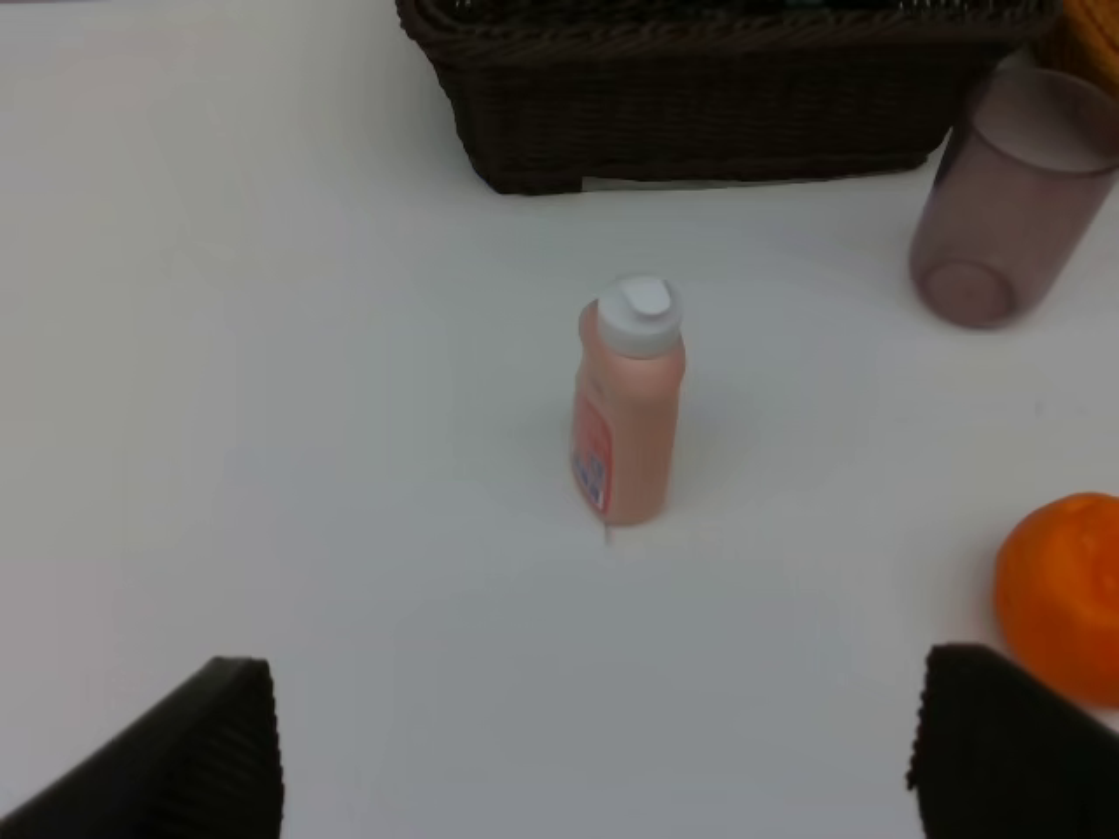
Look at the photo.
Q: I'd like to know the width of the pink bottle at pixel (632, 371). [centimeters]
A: 3.8 cm
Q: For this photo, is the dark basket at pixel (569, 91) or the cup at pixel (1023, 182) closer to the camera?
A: the cup
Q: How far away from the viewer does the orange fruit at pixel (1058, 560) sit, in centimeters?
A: 35.2 cm
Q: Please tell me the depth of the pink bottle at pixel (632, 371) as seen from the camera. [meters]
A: 0.357 m
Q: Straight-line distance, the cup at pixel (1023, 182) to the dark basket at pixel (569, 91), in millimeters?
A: 191 mm
